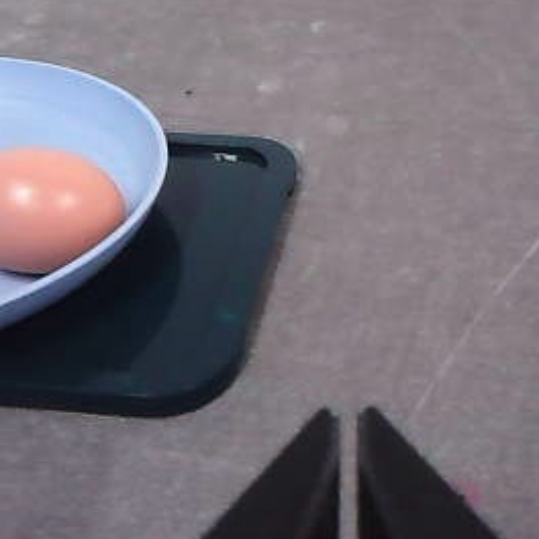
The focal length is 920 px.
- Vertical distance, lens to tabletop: 8.2 in
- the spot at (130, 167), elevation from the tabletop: 0.9 in
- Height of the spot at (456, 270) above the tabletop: 0.0 in
